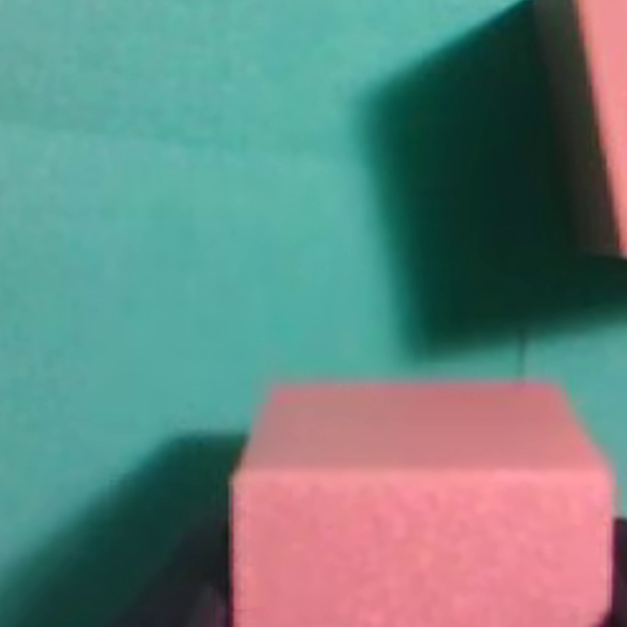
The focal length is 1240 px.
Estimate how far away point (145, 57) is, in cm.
15.3
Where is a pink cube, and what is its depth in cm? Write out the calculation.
Pixel: (422, 524)
Endpoints: (234, 609), (607, 609)
Size in pixels = 607 - 234 = 373 px
True size ≈ 2.9 cm
Distance from the camera = focal length × true size / size in pixels = 1240 × 2.9 / 373 = 9.6 cm
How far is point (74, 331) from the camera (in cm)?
15.3
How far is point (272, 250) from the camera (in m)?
0.153
